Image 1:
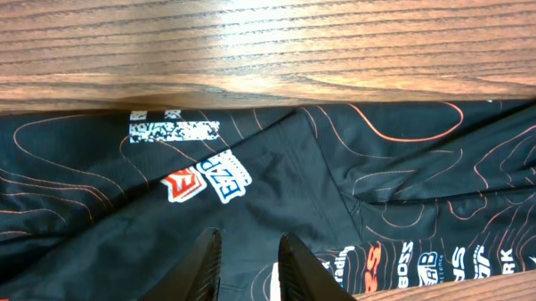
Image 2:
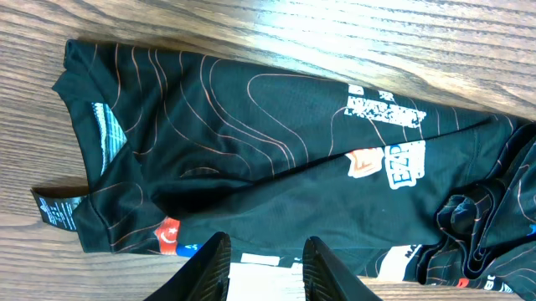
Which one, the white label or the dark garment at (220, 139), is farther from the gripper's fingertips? The white label.
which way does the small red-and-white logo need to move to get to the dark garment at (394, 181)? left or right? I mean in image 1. Right.
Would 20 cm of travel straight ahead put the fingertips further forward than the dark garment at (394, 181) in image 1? Yes.
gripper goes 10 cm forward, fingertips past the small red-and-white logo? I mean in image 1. Yes.
